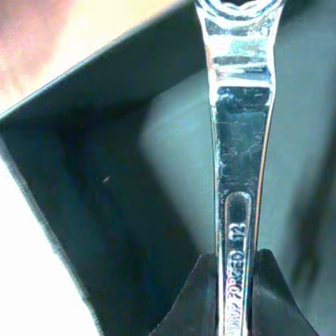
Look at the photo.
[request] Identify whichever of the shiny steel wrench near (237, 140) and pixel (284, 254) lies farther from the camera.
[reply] Comparing how far the shiny steel wrench near (237, 140) and pixel (284, 254) are from the camera, the farther is pixel (284, 254).
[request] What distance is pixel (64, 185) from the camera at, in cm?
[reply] From the viewpoint of this photo, pixel (64, 185) is 15.6 centimeters away.
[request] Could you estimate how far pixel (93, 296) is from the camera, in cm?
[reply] From where the picture was taken, pixel (93, 296) is about 12.9 centimeters away.
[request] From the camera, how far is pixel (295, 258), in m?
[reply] Pixel (295, 258) sits 0.181 meters from the camera.
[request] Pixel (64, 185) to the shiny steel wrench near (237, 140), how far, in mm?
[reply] Pixel (64, 185) and the shiny steel wrench near (237, 140) sit about 116 millimeters from each other.
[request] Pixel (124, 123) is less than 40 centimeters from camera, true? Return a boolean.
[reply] True
